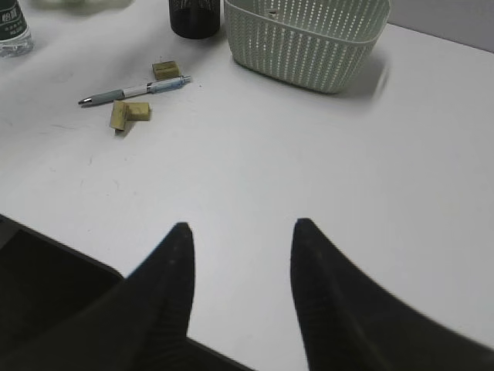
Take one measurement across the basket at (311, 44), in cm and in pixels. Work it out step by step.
Actual span ≈ 18.8 cm
Edge pixels: (230, 46), (373, 46)
Apparent span = 373 − 230 = 143 px
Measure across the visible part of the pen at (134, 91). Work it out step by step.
Actual span ≈ 14.4 cm
Edge pixels: (79, 103), (191, 80)
Apparent span = √((191 − 79)² + (103 − 80)²) = 114 px
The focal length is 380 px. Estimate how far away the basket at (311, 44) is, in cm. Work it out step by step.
Depth = focal length × actual span ÷ apparent span = 380 × 18.8 ÷ 143 = 50.0 cm
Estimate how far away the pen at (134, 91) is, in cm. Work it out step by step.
Depth = focal length × actual span ÷ apparent span = 380 × 14.4 ÷ 114 = 48.0 cm
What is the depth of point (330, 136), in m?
0.471
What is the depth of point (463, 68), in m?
0.578
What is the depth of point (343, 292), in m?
0.079
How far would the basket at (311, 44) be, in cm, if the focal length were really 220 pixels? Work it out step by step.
Depth = focal length × actual span ÷ apparent span = 220 × 18.8 ÷ 143 = 28.9 cm
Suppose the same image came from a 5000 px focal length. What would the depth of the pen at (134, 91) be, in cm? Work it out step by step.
Depth = focal length × actual span ÷ apparent span = 5000 × 14.4 ÷ 114 = 631.6 cm
